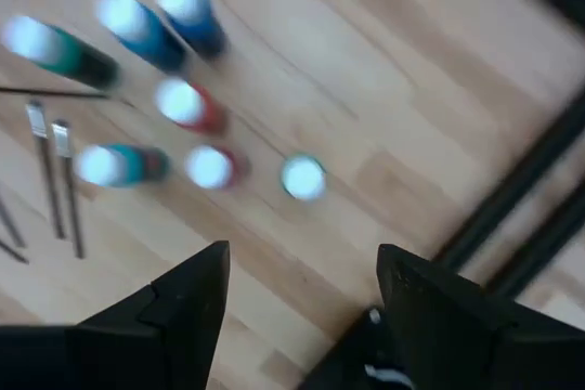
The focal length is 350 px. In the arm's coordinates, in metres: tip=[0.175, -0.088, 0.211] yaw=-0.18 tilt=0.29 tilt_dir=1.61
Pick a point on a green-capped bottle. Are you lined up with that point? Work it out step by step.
Green-capped bottle: at (303, 177)
Spot straight below the gripper: (300, 198)
Offset right in the image ≈ 0.001 m
Offset up in the image ≈ 0.023 m
Image right, in the arm's axes = (cos(yaw), sin(yaw)) = (cos(-0.18), sin(-0.18)) = (0.984, -0.179)
Image up, in the arm's axes = (-sin(yaw), cos(yaw)) = (0.179, 0.984)
Move = offset right × image right + offset up × image up = 0.001 × (0.984, -0.179) + 0.023 × (0.179, 0.984) = (0.005, 0.022) m
Target = tip + move = (0.175, -0.088) + (0.005, 0.022) = (0.180, -0.066) m
Length of the move = √(0.005² + 0.022²) = 0.023 m
Lined up (within 0.02 m)? 0.023 ≥ 0.02, so no
